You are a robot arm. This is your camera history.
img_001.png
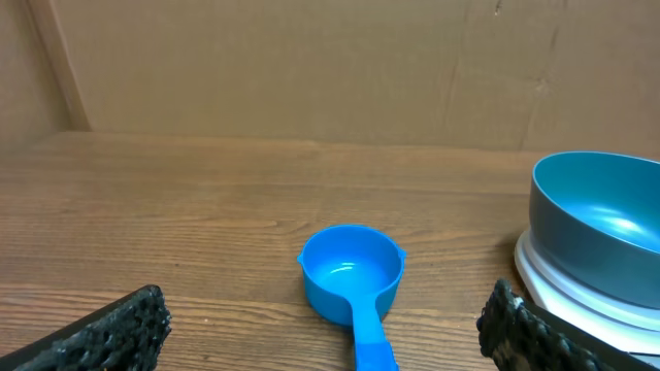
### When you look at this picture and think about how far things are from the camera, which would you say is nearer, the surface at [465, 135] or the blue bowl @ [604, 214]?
blue bowl @ [604, 214]

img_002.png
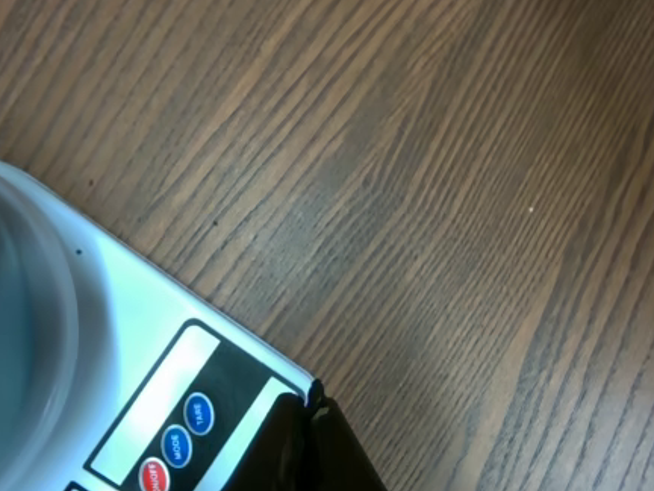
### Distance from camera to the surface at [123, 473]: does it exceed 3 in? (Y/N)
Y

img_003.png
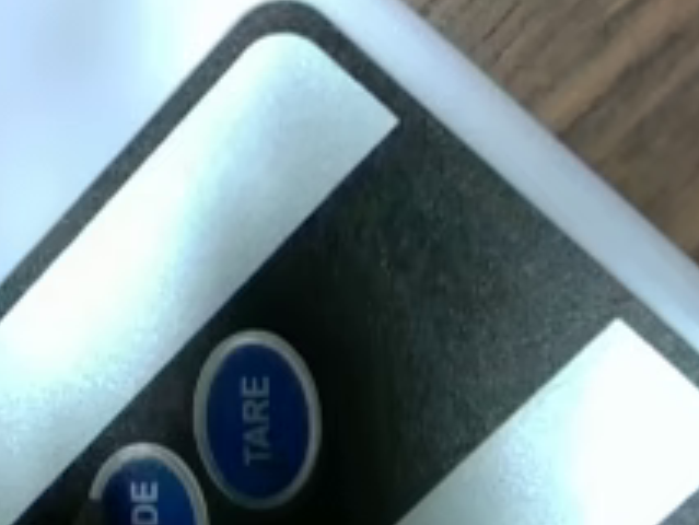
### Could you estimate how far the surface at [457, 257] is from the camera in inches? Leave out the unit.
3.7

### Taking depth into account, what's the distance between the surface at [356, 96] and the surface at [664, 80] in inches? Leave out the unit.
1.4

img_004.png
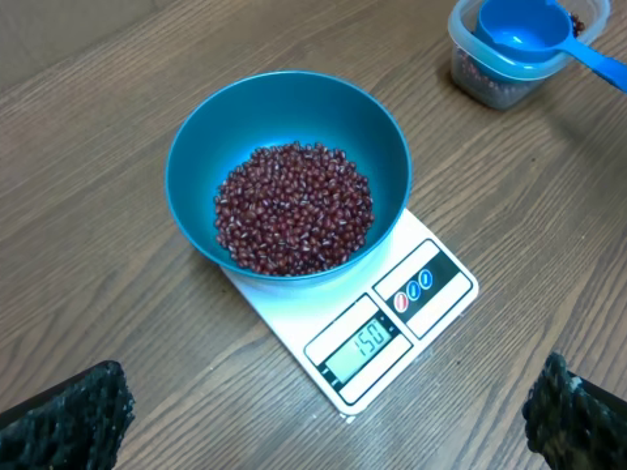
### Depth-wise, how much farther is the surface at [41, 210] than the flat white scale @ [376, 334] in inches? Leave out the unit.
2.9

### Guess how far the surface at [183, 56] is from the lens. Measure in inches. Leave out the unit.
18.9

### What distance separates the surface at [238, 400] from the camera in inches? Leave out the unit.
12.8

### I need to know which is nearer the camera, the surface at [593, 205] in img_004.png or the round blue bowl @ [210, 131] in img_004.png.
round blue bowl @ [210, 131] in img_004.png

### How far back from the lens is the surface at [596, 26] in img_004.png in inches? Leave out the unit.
15.4

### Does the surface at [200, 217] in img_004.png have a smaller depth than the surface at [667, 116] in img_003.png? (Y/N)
N

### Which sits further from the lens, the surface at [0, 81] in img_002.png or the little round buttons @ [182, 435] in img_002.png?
surface at [0, 81] in img_002.png

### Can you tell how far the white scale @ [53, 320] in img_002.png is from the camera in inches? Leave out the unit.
6.6

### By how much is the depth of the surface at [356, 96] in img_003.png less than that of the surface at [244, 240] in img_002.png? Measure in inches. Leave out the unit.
4.8

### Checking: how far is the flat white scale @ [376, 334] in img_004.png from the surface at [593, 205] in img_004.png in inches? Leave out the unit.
9.8

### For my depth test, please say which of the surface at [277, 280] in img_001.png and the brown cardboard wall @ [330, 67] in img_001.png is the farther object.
brown cardboard wall @ [330, 67] in img_001.png

